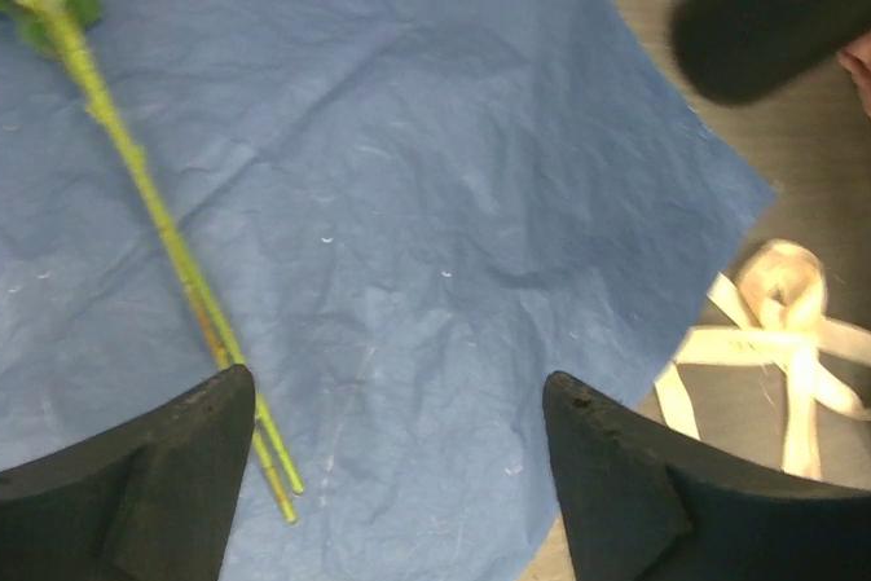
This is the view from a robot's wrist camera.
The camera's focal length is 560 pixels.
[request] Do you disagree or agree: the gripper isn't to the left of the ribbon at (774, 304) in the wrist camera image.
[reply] disagree
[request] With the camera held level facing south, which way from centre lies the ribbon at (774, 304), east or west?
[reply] west
